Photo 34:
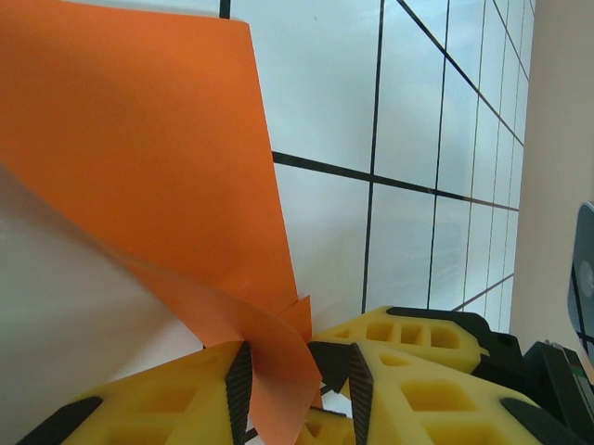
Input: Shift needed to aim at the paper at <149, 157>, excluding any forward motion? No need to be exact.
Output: 2 inches to the left, 2 inches up
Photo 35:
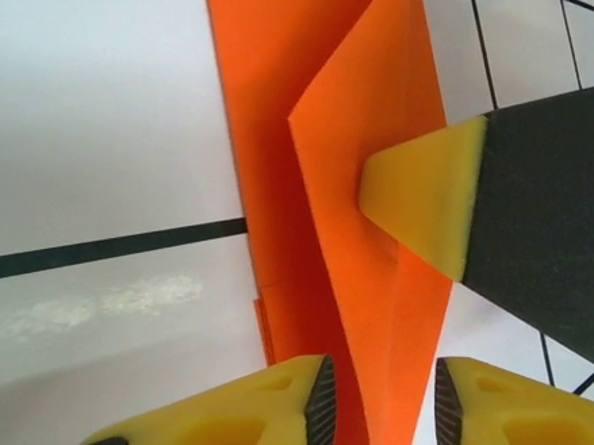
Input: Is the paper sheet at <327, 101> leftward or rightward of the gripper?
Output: left
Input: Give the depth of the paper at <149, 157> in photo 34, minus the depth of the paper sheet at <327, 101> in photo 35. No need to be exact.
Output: -2 inches
